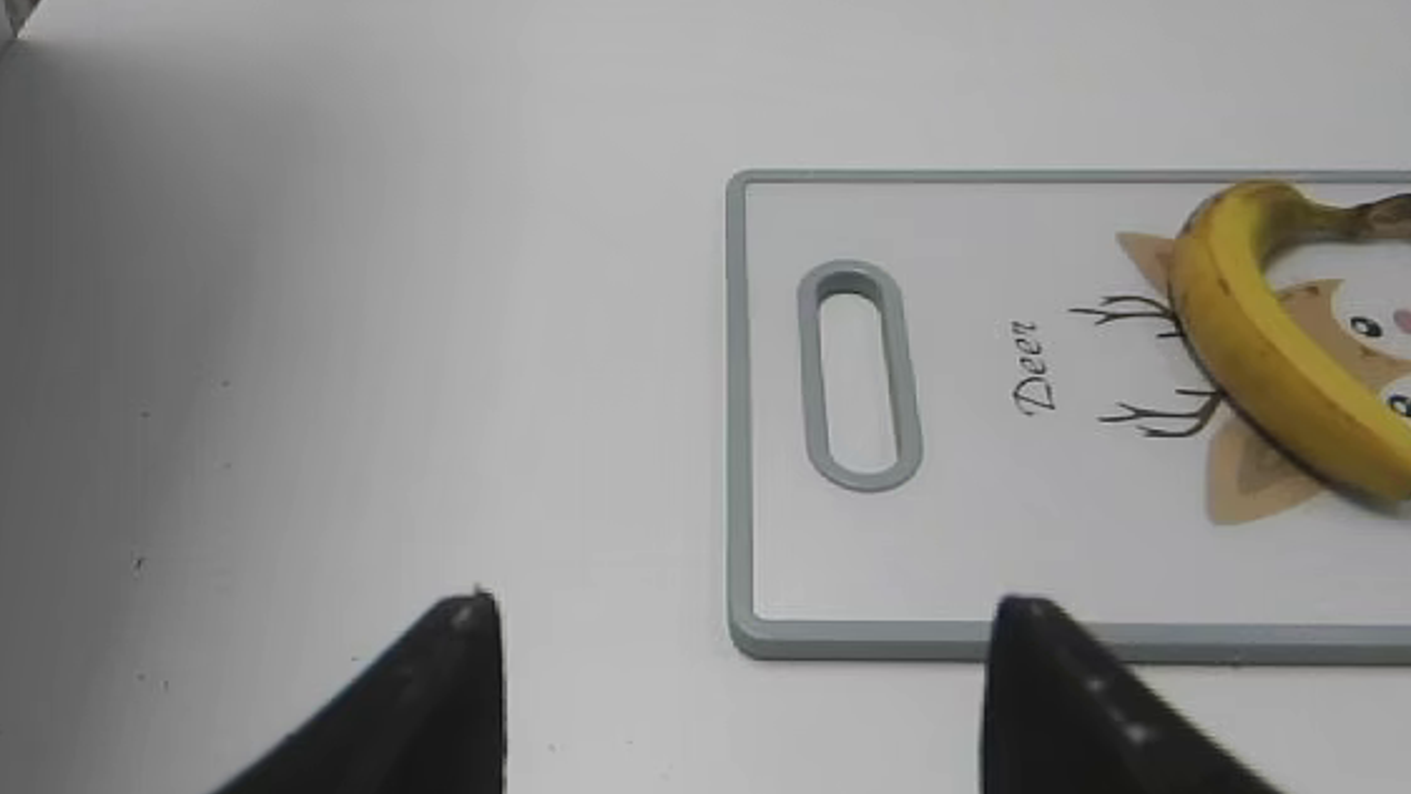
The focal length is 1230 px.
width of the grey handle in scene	42 millimetres
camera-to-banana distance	428 millimetres
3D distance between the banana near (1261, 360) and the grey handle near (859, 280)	150 millimetres
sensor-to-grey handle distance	494 millimetres
